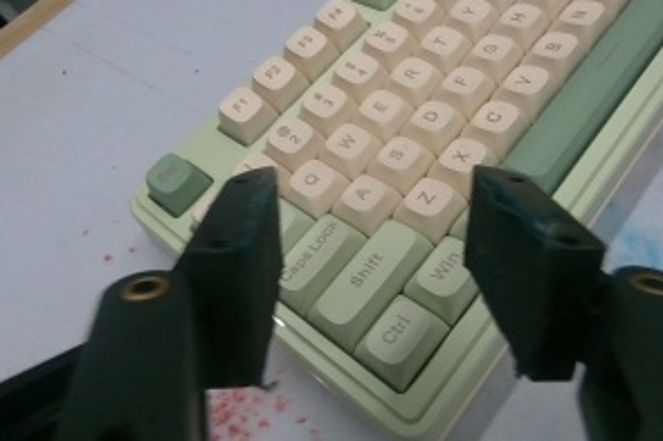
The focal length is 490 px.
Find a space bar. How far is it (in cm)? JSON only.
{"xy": [556, 142], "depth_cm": 15.3}
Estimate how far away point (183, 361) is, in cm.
6.3
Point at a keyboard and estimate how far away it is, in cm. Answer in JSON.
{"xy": [452, 70], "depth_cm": 17.8}
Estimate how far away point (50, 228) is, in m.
0.236
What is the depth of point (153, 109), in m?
0.266
